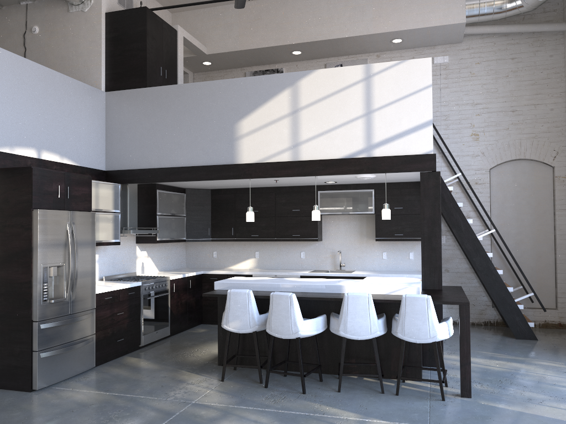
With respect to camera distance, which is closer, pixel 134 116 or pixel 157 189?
pixel 134 116

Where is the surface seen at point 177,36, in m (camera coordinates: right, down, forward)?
(-1.61, -2.82, 7.52)

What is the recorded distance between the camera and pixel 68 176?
5.23 metres

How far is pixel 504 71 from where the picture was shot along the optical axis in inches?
309

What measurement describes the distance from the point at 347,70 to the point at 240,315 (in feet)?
10.2

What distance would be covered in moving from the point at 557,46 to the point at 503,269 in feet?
11.8

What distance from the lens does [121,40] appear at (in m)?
6.82

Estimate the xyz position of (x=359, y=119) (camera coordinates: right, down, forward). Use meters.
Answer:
(0.90, -1.18, 5.78)

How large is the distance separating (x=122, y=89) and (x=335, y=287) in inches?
161

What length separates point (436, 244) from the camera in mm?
5489

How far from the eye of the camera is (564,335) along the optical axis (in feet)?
23.1

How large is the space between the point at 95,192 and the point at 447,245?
5455 mm

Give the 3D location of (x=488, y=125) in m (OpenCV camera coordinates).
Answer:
(3.31, -1.52, 7.90)

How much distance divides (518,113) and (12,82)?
7.11 meters

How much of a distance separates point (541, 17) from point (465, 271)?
13.8 ft

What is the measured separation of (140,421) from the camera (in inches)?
156

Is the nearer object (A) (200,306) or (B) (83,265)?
(B) (83,265)

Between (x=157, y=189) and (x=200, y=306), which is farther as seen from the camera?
(x=200, y=306)

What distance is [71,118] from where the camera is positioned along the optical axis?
617 cm

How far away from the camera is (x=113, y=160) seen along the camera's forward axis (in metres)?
6.76

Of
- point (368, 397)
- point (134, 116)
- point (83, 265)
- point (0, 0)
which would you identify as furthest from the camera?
point (0, 0)

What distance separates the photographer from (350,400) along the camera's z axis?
14.5ft

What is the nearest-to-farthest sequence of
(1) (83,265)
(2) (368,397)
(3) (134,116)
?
(2) (368,397) → (1) (83,265) → (3) (134,116)
